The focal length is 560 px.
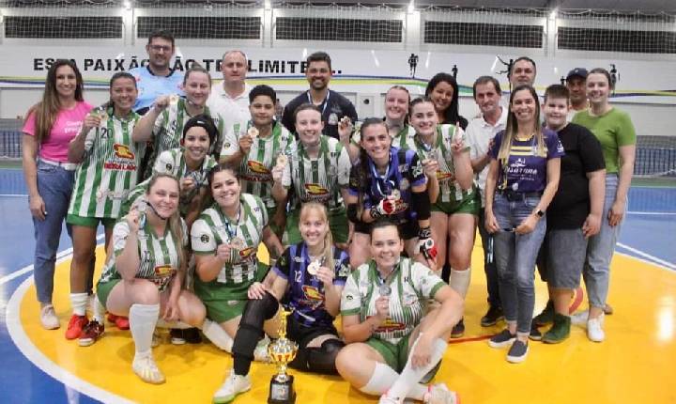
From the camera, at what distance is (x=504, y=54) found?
66.4 ft

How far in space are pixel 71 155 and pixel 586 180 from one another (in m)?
4.02

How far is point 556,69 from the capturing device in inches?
785

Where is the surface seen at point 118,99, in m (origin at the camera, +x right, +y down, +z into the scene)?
(-1.73, -0.81, 4.39)

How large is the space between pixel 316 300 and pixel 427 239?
3.02 feet

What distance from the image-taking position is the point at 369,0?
20312mm

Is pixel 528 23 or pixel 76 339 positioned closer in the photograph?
pixel 76 339

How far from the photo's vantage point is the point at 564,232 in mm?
4281

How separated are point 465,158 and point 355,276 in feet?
4.57

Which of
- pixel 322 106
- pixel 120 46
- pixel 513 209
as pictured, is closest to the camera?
pixel 513 209

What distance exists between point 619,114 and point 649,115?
18.5 meters

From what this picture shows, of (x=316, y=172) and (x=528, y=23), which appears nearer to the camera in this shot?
(x=316, y=172)

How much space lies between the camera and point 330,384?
3660 millimetres

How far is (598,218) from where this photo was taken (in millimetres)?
4215

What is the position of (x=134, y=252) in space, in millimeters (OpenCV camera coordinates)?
(-1341, 331, 3664)

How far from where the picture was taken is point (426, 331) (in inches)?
126

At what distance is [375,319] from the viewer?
11.1 ft

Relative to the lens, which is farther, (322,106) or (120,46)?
(120,46)

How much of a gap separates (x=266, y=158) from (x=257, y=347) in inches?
57.8

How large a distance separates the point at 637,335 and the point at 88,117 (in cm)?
468

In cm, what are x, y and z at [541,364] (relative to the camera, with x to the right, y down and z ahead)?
(147, 117, 401)

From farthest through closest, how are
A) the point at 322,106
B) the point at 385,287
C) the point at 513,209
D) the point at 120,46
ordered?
the point at 120,46, the point at 322,106, the point at 513,209, the point at 385,287

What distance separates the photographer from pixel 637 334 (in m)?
4.61
